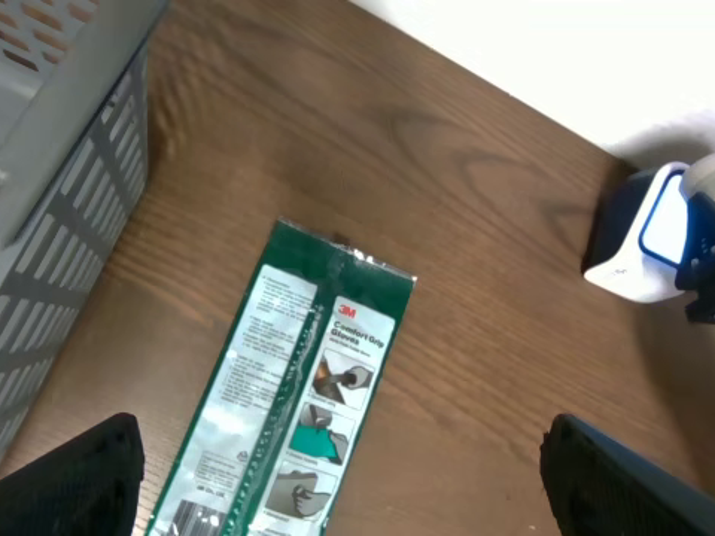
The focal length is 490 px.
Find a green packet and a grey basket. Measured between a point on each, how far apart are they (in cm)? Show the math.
Green packet: at (273, 434), depth ≈ 39.6 cm
Grey basket: at (12, 73), depth ≈ 36.9 cm
Difference across the image ≈ 34.8 cm
Depth difference = 39.6 - 36.9 = 2.7 cm
Straight-line distance = √(difference across the image² + depth difference²) = √(34.8² + 2.7²) = 34.9 cm
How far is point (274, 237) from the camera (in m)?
0.435
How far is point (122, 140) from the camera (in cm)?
25.2
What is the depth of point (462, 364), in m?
0.464
